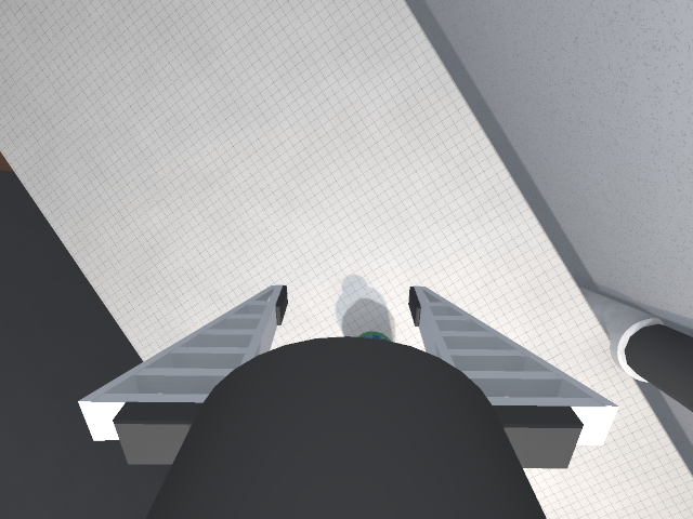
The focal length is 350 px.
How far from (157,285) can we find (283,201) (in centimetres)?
25.0

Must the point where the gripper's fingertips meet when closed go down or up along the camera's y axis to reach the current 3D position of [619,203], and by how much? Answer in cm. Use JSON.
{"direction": "up", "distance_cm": 7.7}

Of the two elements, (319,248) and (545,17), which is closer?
(545,17)

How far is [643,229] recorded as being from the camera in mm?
387

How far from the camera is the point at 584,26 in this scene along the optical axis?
0.302m

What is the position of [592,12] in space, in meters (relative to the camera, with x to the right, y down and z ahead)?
(0.199, -0.200, 0.285)

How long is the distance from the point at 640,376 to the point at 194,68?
29.73 inches

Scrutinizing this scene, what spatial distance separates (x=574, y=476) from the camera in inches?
20.65

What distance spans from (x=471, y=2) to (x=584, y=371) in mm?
517

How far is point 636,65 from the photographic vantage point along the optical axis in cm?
27.7

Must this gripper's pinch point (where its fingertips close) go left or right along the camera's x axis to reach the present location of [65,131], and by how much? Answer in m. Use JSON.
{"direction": "left", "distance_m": 0.440}

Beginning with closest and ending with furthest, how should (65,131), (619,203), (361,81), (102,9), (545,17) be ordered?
(545,17)
(619,203)
(361,81)
(102,9)
(65,131)

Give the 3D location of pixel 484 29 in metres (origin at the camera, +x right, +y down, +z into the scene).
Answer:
(0.176, -0.293, 0.450)

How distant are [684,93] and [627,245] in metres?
0.232

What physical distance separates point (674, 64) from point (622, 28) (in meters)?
0.049

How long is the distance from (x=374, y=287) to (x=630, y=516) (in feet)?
1.665

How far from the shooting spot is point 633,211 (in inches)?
15.12

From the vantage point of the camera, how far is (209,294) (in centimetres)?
56.0

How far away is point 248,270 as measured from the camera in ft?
1.791

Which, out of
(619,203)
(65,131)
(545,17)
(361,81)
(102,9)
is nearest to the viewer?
(545,17)

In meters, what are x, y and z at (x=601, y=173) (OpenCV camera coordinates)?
(0.287, -0.097, 0.398)

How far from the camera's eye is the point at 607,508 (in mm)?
525

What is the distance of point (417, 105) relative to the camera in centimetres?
48.3

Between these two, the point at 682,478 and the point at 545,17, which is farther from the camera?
the point at 682,478

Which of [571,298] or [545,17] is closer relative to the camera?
[545,17]

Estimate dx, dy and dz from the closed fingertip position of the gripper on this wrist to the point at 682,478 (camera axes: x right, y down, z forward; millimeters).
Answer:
(479, 299, 367)

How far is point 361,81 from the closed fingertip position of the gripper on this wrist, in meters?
0.436
